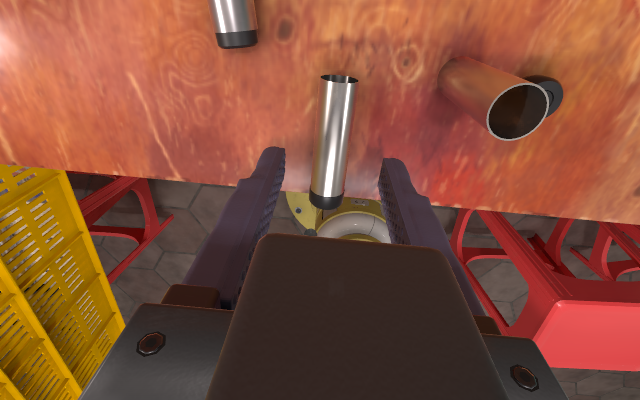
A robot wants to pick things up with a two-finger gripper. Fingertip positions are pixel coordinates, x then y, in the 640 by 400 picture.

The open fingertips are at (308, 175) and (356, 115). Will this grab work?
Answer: No

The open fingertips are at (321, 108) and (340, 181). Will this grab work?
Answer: No

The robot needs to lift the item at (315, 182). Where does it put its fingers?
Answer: [[297, 138], [366, 145]]

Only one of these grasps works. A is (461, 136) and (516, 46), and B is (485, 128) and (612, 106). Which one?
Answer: A

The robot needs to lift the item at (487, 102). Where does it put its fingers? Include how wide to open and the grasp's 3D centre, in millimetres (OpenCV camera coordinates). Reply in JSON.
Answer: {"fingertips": [[453, 135], [522, 45]], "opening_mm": 46, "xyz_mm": [78, -50, 146]}

